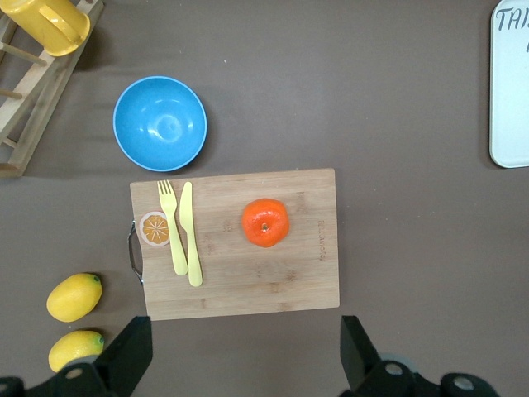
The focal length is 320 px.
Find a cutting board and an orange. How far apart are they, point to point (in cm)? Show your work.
Cutting board: pixel (250, 279), depth ~ 53.9 cm
Orange: pixel (265, 221), depth ~ 46.7 cm
Difference in the image plane ~ 10.5 cm
Depth difference = 53.9 - 46.7 = 7.2 cm
Straight-line distance = sqrt(difference in the image plane**2 + depth difference**2) = sqrt(10.5**2 + 7.2**2) = 12.7 cm
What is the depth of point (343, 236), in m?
0.545
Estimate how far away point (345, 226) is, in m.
0.543
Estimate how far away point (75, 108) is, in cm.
50.7
